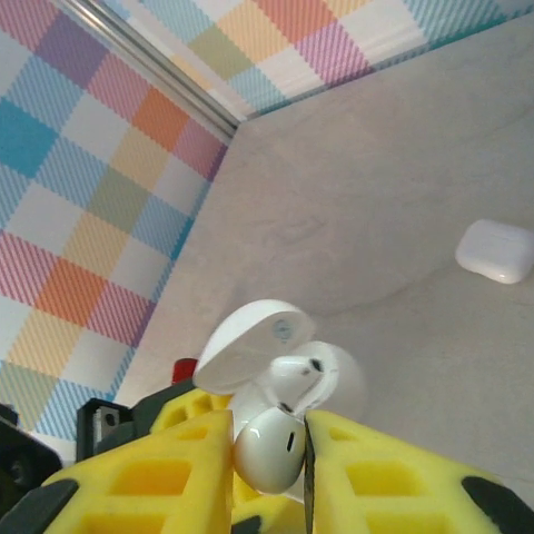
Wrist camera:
In terms of distance to the camera, between the white earbud located at (269, 447) and the lid located at (261, 333) the larger belongs to the lid.
A gripper closing on the lid located at (261, 333) needs an opening of about 21mm.
